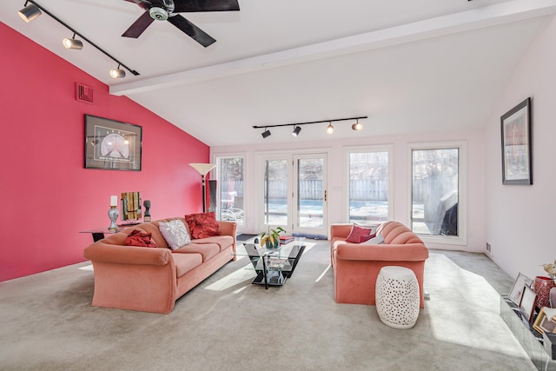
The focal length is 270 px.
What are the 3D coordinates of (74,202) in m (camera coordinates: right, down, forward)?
(-3.05, 0.25, 3.98)

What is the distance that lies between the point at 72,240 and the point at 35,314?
170 centimetres

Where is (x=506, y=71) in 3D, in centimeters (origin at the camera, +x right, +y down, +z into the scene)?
(282, -141, 328)

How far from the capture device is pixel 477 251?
15.4 feet

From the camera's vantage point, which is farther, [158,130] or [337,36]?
[158,130]

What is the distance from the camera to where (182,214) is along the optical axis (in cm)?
598

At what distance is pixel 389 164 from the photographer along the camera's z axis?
5.30 m

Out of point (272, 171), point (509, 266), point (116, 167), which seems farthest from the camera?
point (272, 171)

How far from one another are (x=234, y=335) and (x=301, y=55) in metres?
2.93

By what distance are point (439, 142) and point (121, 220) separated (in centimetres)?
588

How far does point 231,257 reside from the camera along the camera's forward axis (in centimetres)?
413

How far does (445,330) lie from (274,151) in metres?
4.68

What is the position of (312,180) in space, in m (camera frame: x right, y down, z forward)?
(0.77, -0.12, 5.94)

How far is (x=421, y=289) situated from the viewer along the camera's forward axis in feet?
8.61

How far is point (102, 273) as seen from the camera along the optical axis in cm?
267

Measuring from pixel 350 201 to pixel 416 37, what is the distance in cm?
350

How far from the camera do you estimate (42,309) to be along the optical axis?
2.60m

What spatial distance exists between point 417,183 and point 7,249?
6395 mm

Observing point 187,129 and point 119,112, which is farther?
point 187,129

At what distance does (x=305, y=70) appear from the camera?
362cm

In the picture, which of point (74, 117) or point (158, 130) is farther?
point (158, 130)

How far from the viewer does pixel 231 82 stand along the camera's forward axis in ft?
13.2

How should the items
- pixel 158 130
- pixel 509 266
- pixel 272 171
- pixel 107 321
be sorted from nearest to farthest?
pixel 107 321 → pixel 509 266 → pixel 158 130 → pixel 272 171
